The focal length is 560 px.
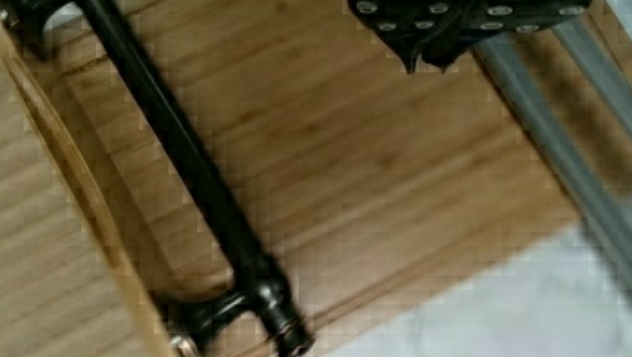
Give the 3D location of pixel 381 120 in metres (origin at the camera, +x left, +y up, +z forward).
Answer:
(-0.047, 0.042, 0.403)

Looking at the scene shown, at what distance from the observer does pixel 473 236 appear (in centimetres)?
38.7

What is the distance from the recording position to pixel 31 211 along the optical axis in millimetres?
385

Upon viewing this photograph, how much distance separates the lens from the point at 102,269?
0.378 m

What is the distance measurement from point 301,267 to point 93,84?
0.203m

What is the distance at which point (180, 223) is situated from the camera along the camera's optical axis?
387 millimetres

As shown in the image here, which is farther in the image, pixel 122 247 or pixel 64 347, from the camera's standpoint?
pixel 64 347

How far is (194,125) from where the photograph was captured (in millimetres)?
401

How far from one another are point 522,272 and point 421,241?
7.6cm

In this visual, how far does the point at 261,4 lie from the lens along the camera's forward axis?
0.423 metres

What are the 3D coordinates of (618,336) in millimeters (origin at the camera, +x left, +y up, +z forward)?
(-207, -108, 386)

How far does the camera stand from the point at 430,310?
390 mm

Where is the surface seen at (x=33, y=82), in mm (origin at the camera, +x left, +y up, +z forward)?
(162, 55, 321)

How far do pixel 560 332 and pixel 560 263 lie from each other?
0.153 feet

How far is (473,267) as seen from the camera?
38.2cm

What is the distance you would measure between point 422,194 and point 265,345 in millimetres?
148

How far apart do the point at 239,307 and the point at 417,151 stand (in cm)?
17.0

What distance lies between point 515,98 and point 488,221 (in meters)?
0.090

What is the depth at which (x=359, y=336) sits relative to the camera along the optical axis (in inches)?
14.69

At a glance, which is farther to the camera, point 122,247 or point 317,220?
point 317,220
